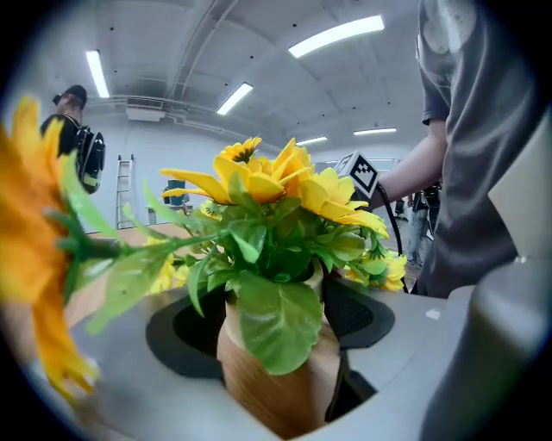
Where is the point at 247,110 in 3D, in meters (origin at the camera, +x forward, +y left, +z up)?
(3.528, 0.941, 3.542)

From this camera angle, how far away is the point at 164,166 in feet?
8.83

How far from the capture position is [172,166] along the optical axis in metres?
2.85

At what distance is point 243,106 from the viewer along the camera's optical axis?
328.2cm

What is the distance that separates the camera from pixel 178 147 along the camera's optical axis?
283.6cm

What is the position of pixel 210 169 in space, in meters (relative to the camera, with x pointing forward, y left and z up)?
(3.618, 2.017, 1.489)

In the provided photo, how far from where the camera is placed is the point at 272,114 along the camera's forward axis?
385.8cm

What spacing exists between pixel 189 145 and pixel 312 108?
157.36 inches

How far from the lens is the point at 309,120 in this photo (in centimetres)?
411.9

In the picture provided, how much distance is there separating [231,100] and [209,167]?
81.35 inches

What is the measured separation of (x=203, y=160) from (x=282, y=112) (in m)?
3.05

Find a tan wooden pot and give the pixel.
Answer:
[278,379]

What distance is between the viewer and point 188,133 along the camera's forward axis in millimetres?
2932

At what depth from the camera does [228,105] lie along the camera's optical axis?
2282 millimetres

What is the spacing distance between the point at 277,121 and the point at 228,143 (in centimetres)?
206.1
